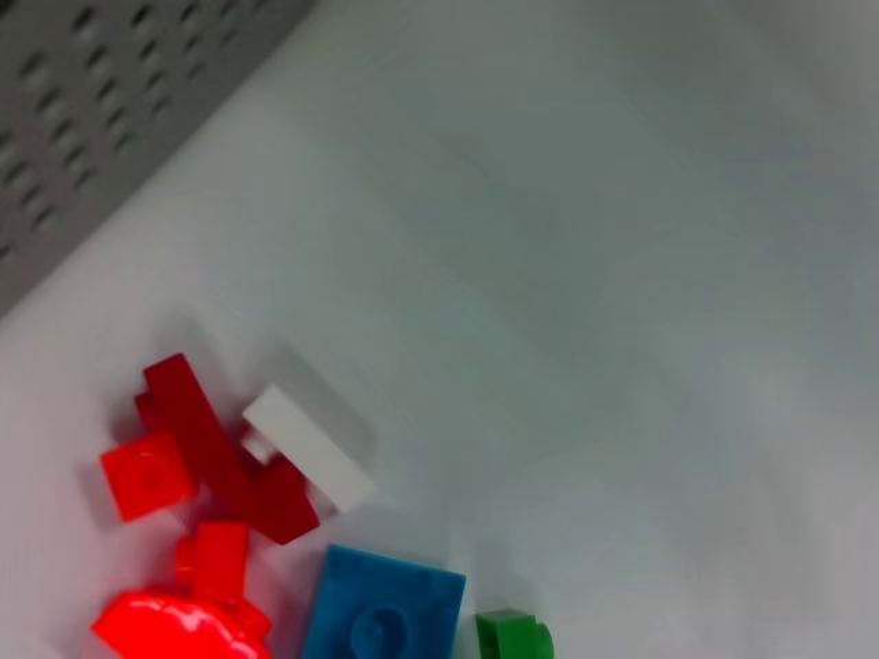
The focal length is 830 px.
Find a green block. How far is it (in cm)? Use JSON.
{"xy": [511, 634], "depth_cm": 18.3}
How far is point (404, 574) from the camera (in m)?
0.186
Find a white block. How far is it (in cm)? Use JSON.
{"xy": [279, 419], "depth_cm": 18.2}
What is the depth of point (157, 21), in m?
0.140
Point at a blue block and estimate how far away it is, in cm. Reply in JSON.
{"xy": [382, 607], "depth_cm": 18.4}
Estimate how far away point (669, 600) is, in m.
0.207
